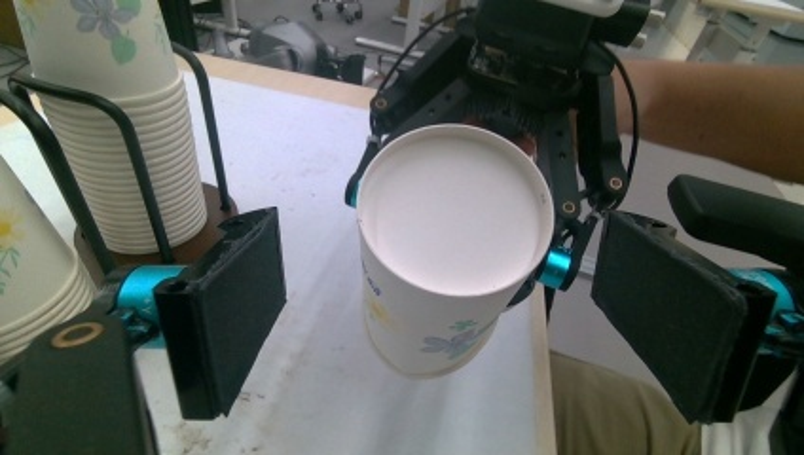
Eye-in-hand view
Width across the white paper cup @ [456, 203], please. -> about 2 inches
Compute the depth of the white paper cup @ [456, 203] in camera coordinates. -> about 5 inches
